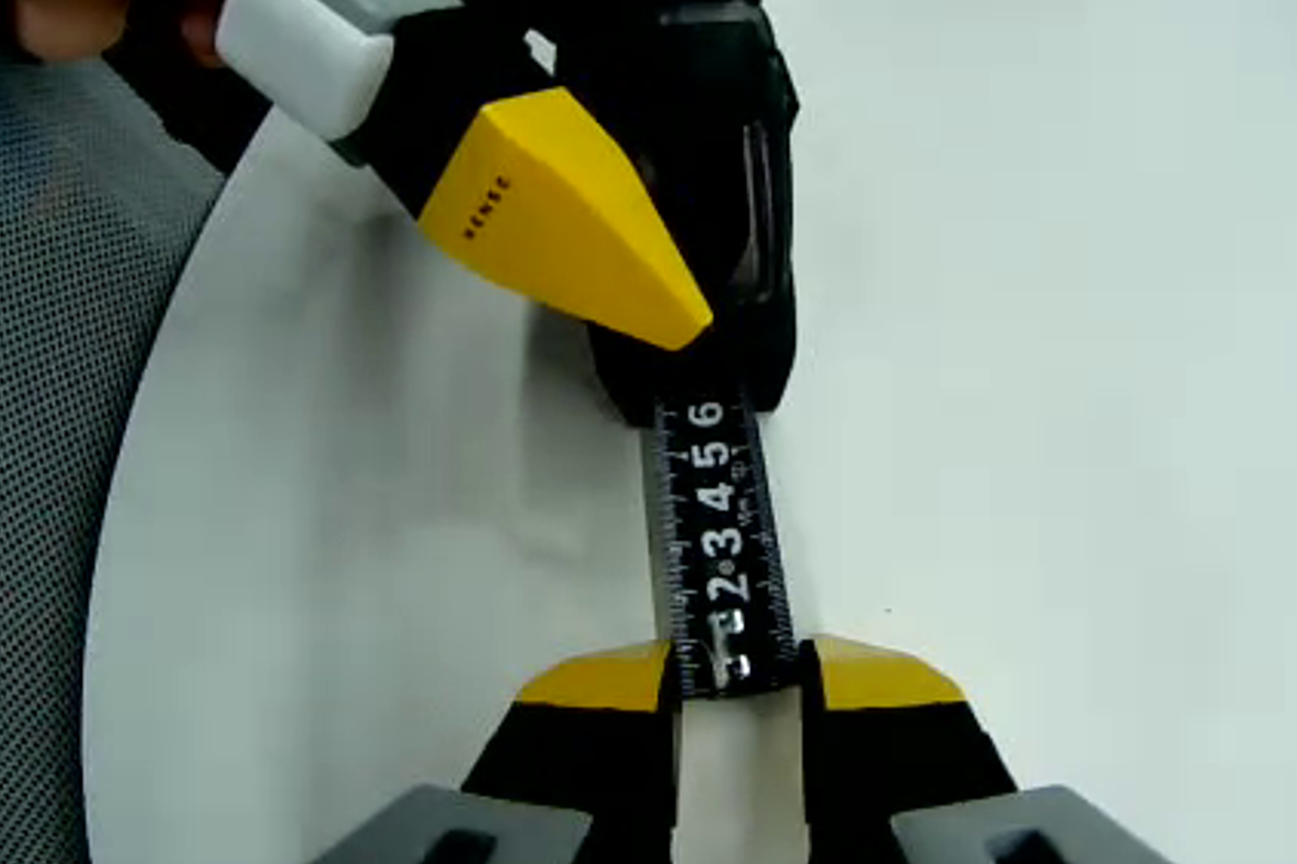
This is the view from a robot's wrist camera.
Give me the depth of the tape measure. Reply in plain English.
The tape measure is at a depth of 12.4 cm.
Does the tape measure surpass 5 cm in width?
nope
